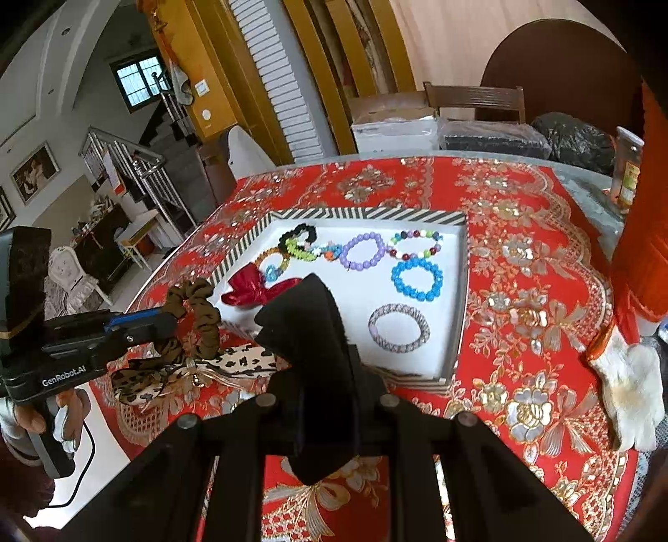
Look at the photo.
closer to camera: point (124, 280) or point (500, 101)?
point (500, 101)
Depth reading at point (196, 405) in centimeters?
24.9cm
I'm trying to tell which is farther from the camera, point (434, 345) or point (168, 143).
point (168, 143)
